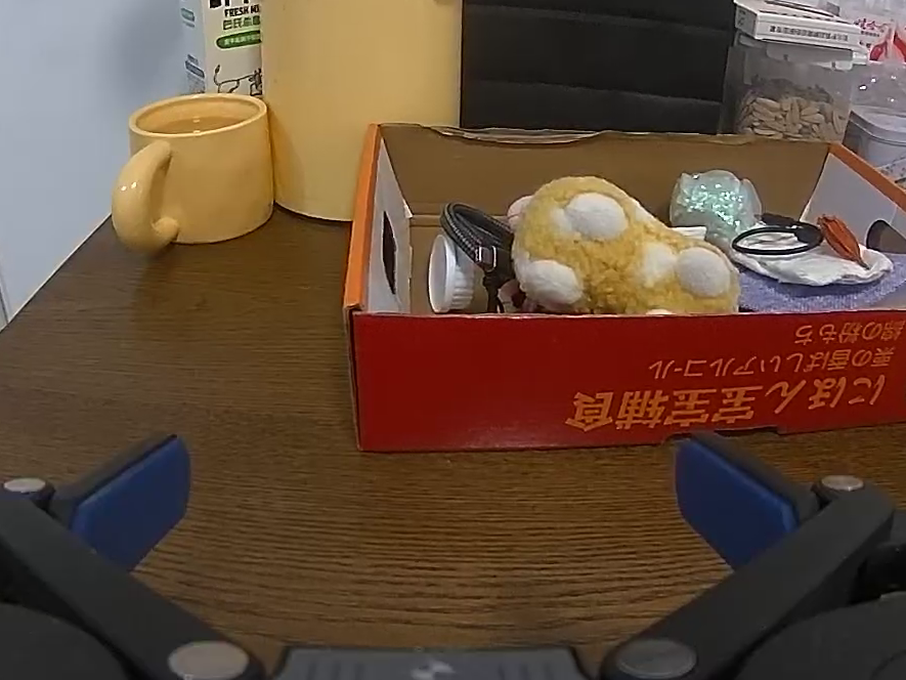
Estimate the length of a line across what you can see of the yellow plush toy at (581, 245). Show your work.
Actual size ≈ 8.5 cm
Opposite edges: (513, 245), (710, 245)
Size in pixels = 710 - 513 = 197 px
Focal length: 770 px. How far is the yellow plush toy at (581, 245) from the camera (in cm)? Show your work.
Depth = focal length · actual size / size in pixels = 770 · 8.5 / 197 = 33.2 cm
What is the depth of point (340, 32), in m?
0.465
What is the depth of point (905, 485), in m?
0.286
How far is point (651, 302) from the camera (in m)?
0.308
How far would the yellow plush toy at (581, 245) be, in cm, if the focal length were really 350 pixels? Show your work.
Depth = focal length · actual size / size in pixels = 350 · 8.5 / 197 = 15.1 cm
